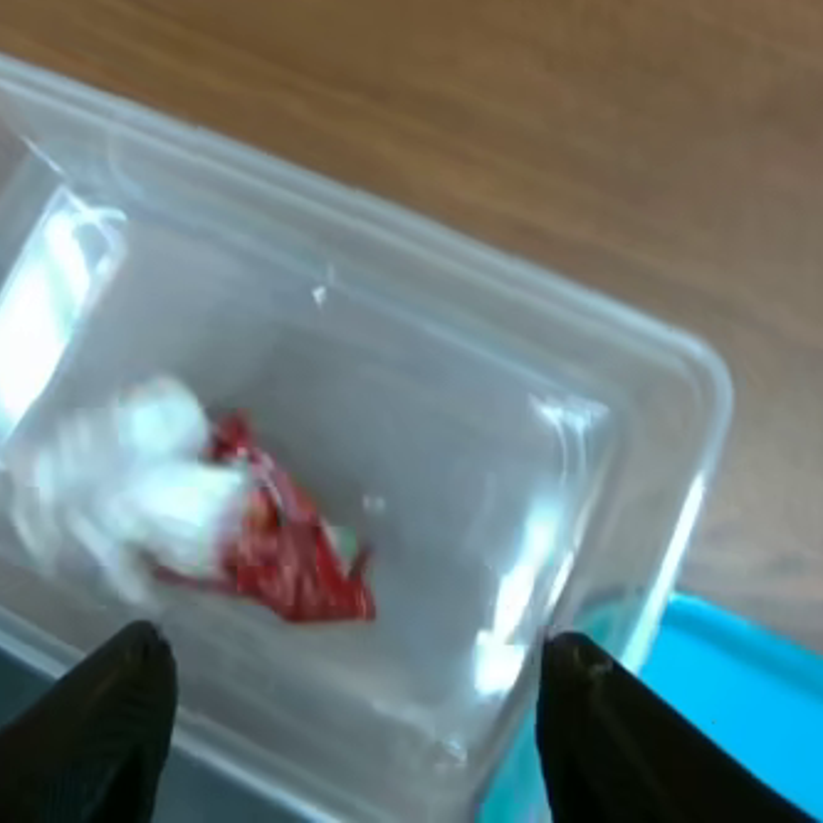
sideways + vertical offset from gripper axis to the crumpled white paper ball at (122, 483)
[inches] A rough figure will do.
Left: 4 in, down: 4 in
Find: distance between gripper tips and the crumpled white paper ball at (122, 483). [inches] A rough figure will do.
9 in
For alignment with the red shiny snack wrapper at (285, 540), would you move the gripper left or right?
Left
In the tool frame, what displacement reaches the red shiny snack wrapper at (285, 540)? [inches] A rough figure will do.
Left: 1 in, down: 5 in, forward: 8 in
